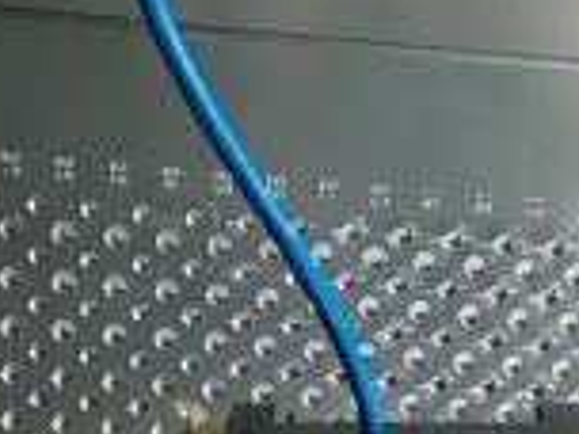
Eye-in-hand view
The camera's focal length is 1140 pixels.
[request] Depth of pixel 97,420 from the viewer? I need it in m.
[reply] Depth: 0.469 m.
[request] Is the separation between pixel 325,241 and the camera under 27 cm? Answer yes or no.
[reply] no
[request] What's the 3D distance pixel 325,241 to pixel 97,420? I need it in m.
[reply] It comes to 0.120 m.
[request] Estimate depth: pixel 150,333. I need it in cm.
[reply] It's roughly 45.9 cm from the lens.
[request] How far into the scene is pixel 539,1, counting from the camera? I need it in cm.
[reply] It's about 41.9 cm away.
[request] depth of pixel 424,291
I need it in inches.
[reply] Maybe 17.6 in.
